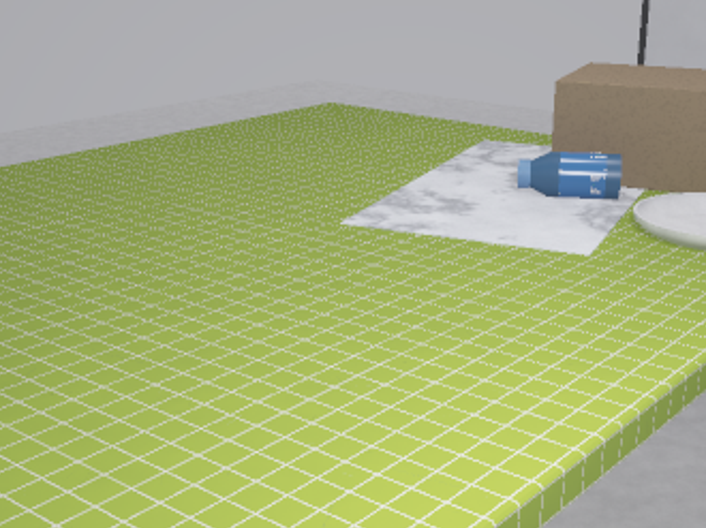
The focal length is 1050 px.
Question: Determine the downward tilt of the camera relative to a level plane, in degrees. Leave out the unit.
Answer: 18

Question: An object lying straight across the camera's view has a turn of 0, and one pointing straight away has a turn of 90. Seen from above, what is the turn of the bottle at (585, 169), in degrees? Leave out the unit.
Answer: 9

